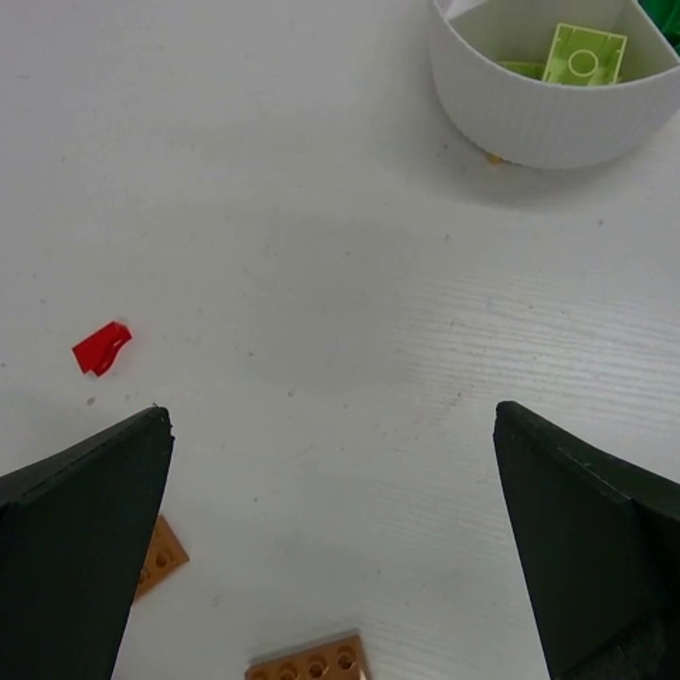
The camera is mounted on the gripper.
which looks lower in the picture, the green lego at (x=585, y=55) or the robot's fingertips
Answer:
the robot's fingertips
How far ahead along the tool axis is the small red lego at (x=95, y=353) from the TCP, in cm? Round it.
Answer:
approximately 13 centimeters
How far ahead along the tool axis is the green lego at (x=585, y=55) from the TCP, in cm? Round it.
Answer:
approximately 18 centimeters
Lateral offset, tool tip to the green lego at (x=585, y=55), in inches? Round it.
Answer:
right by 4 inches
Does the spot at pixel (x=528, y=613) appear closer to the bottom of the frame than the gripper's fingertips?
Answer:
yes
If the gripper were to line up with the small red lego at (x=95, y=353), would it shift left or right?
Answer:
left
